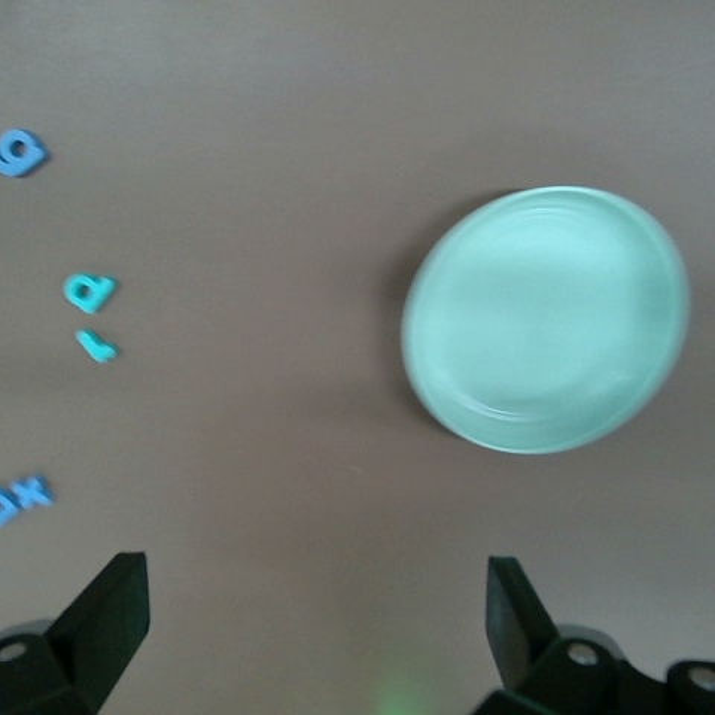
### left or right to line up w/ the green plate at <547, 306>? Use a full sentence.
With respect to the fingers, the green plate at <547, 306> is located on the right.

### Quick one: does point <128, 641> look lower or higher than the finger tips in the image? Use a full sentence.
In the image, point <128, 641> appears lower than the finger tips.

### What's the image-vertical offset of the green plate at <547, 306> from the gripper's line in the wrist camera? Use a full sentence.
In the wrist view, the vertical jog that puts the tool tip in line with the green plate at <547, 306> is 0.069 m up.

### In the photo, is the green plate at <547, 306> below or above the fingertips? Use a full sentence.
In the photo, the green plate at <547, 306> is above the fingertips.

